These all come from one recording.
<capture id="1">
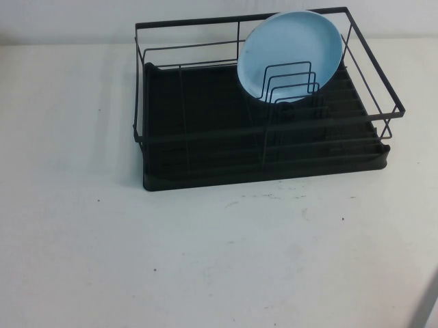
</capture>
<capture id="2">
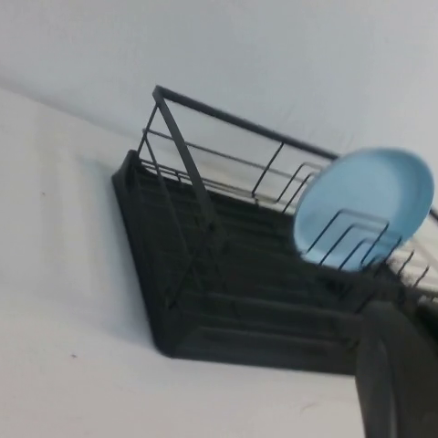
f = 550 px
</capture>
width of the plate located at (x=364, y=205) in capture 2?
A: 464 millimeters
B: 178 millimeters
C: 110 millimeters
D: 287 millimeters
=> B
